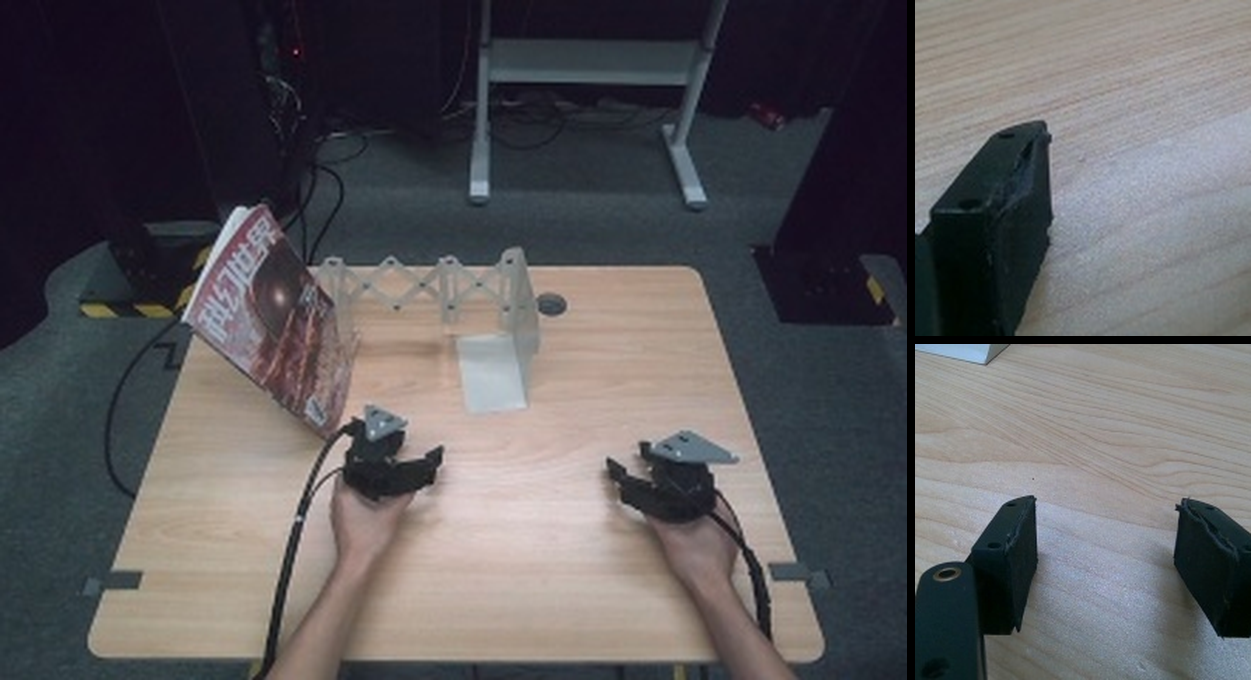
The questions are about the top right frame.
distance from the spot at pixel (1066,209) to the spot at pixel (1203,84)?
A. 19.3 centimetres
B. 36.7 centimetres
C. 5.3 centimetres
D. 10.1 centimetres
C
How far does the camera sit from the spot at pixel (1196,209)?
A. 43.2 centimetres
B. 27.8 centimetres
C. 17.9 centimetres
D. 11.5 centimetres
D
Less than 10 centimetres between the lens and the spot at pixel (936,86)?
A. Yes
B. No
B
